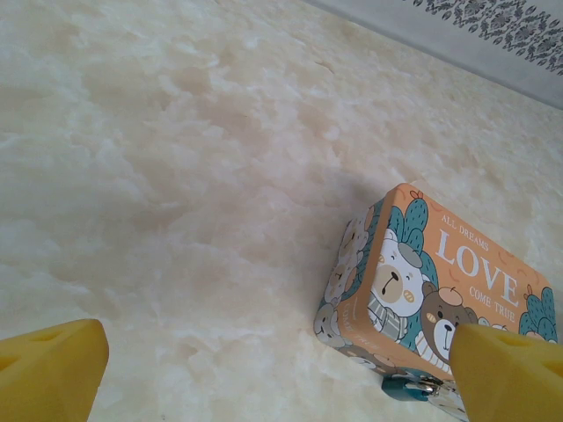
From where the picture was taken, the spot at pixel (116, 274) is about 9.2 in away.
The spot at pixel (213, 305) and the spot at pixel (116, 274) are 2.7 in apart.
The estimated depth of the spot at pixel (343, 163) from the camera is 14.4 in.
From the viewpoint of this photo, the spot at pixel (213, 305) is 9.8 in away.
